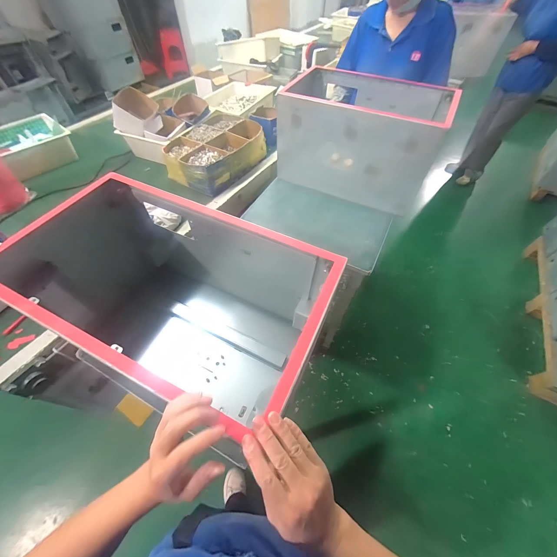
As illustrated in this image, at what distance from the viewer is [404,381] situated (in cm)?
127.2

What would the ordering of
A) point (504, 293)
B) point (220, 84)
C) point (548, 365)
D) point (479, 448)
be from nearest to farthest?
point (479, 448) → point (548, 365) → point (220, 84) → point (504, 293)

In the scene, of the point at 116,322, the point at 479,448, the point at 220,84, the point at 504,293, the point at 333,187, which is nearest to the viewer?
the point at 116,322

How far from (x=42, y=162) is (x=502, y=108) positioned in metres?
2.864

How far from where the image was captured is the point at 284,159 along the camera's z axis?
0.967m

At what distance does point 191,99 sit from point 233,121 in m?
0.231

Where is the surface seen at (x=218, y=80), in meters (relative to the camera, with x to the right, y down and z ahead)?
(-0.348, -1.157, 1.478)

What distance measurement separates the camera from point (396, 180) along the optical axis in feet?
2.808

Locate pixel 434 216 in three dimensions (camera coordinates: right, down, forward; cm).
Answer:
(127.9, -50.7, 207.4)

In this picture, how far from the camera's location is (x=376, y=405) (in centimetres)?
124.3

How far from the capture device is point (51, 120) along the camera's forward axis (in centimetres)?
118.0

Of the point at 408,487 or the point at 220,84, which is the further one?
the point at 220,84

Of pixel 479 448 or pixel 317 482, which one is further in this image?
pixel 479 448

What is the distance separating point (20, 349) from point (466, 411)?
5.445 ft

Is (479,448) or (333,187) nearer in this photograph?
(333,187)

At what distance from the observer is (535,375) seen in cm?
130.3

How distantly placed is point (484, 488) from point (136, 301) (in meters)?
1.461

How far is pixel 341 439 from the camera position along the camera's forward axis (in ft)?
3.932

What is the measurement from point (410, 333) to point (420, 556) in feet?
3.028

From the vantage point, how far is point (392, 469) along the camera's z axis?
1.129m

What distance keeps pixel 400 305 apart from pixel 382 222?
86.8 cm

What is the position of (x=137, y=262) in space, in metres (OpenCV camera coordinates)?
(-0.376, -0.042, 0.675)

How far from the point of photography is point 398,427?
3.903 ft
